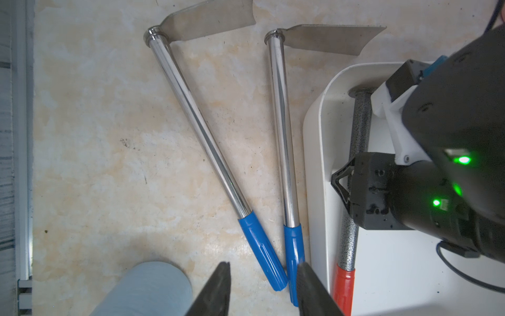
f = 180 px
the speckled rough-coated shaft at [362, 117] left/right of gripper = right
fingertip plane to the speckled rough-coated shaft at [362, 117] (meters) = 0.155
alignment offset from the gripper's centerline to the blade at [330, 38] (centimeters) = 9.7 right, then 11.9 up
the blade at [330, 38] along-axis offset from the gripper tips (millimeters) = 212
